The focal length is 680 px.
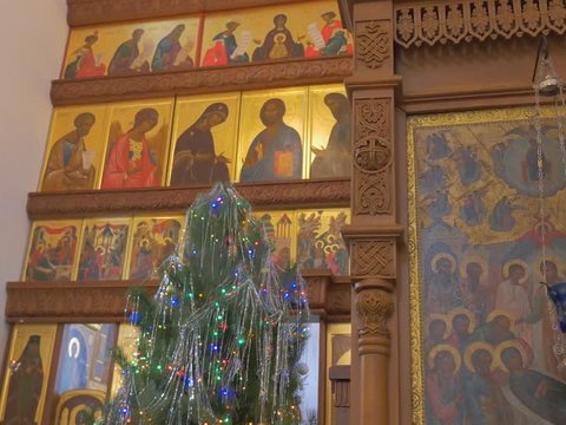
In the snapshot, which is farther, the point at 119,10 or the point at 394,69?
the point at 119,10

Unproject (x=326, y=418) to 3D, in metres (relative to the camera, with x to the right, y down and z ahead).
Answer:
(0.50, 2.40, 7.93)

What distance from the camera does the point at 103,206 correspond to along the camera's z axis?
9.98 metres

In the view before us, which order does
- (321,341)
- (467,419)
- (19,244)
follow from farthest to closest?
(19,244) → (321,341) → (467,419)

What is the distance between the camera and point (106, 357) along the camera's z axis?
9.09 m

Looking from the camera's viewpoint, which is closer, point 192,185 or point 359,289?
point 359,289

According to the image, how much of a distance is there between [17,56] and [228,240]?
5812mm

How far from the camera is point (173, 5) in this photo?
11.4 meters

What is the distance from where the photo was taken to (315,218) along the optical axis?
9.26m

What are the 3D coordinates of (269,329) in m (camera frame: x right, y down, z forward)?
(-0.12, 1.02, 5.94)

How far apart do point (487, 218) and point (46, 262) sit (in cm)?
782

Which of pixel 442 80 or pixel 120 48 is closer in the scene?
pixel 442 80

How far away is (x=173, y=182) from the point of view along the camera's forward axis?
10.0 metres

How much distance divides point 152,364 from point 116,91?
6.01 m

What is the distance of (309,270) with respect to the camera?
28.1 feet

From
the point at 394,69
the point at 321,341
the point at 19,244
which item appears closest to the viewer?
the point at 394,69

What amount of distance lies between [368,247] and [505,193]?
0.82 m

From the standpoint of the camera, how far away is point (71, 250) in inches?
389

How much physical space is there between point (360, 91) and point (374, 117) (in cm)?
19

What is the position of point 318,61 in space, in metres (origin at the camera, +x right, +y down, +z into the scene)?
(0.54, -2.24, 10.15)

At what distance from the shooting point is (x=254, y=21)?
36.2 ft

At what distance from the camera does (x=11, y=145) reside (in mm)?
9969

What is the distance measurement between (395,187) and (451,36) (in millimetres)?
949
